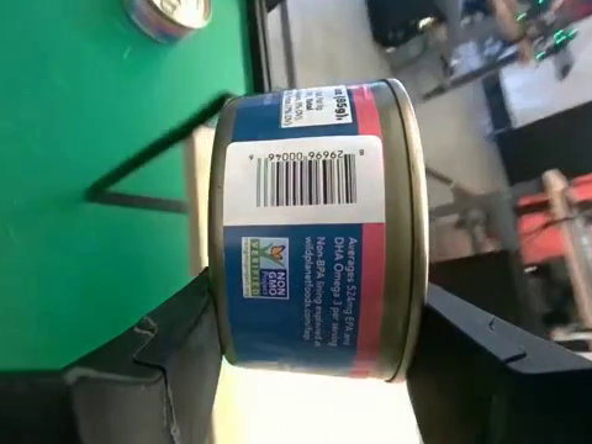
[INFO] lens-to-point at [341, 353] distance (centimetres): 9
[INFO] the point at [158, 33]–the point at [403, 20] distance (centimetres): 313
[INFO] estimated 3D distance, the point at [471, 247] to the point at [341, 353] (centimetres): 330
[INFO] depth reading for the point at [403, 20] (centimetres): 306
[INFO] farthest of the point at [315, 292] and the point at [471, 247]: point at [471, 247]
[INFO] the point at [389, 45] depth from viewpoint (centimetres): 327
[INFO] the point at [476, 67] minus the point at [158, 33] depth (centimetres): 322
